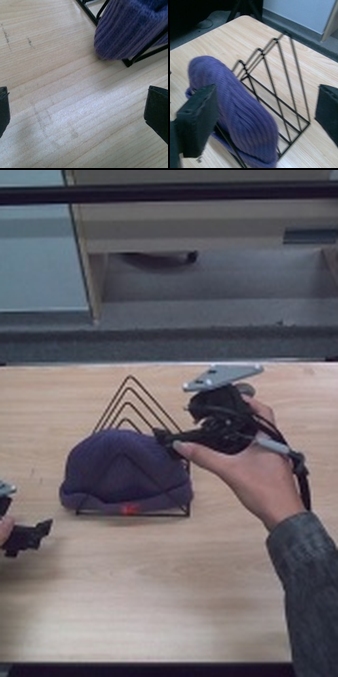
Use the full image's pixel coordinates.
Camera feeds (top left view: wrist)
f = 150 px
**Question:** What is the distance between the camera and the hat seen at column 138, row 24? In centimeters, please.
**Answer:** ~10.3 cm.

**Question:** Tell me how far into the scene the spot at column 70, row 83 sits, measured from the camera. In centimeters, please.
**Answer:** ~14.0 cm.

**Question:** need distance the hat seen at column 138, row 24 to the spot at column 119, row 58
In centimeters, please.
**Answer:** ~4.1 cm.

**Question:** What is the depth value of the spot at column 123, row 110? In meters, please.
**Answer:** ~0.137 m.

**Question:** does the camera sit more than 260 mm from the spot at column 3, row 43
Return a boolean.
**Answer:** False

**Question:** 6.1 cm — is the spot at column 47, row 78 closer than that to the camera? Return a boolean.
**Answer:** False

